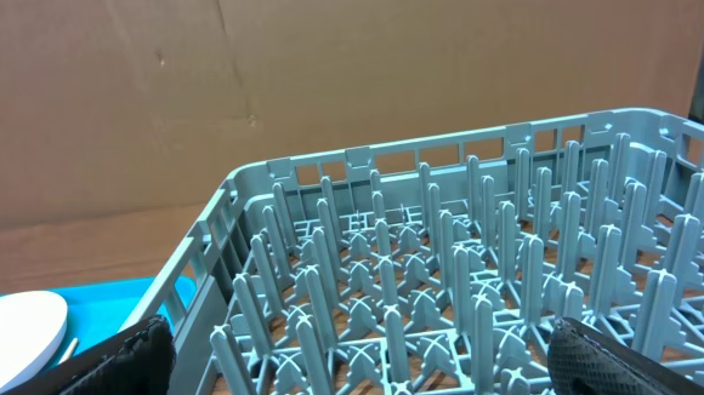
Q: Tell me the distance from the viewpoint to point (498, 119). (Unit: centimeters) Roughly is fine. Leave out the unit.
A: 58
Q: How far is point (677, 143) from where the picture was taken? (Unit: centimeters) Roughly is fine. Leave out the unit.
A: 39
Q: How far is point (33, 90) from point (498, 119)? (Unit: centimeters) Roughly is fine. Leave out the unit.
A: 68
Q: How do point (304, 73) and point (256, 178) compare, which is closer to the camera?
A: point (256, 178)
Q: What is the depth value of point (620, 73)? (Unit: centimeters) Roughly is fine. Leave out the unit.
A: 55
